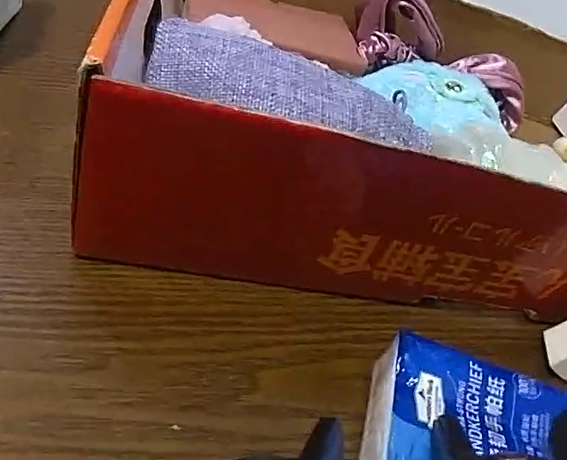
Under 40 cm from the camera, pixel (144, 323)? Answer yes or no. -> Yes
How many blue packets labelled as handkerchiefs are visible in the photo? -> One packet
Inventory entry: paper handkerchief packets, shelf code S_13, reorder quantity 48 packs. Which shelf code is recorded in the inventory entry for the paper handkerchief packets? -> S_13
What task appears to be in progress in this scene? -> The gripper appears to be reaching for a packet of paper handkerchiefs beside a box of assorted items.
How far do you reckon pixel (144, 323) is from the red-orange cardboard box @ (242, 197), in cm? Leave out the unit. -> 5.2
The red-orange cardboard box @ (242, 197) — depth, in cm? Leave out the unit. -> 19.9
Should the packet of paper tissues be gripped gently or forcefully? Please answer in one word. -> Gently
